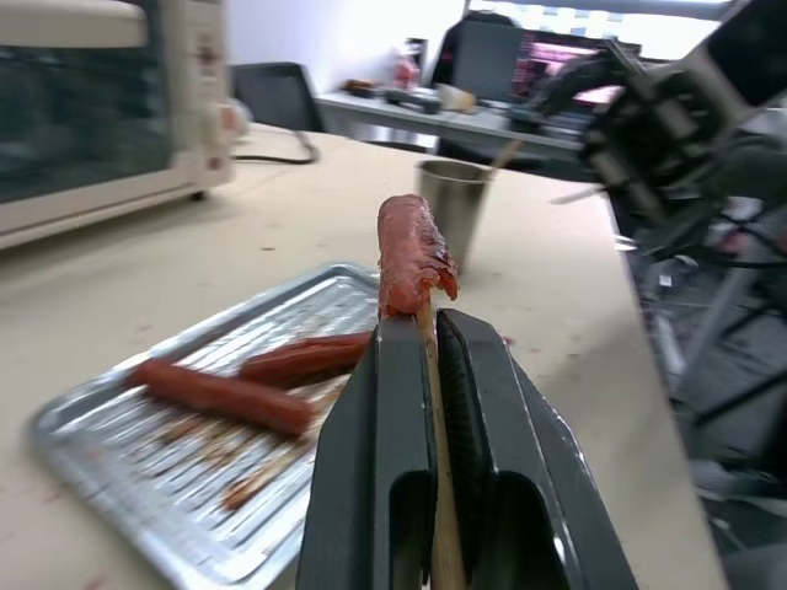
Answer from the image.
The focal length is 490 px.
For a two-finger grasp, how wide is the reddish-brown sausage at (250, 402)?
about 17 millimetres
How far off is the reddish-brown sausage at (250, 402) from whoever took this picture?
about 228 millimetres
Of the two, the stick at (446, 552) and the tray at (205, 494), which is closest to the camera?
the stick
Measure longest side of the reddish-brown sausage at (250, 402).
about 94 millimetres
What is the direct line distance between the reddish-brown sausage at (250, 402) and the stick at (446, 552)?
about 181 millimetres
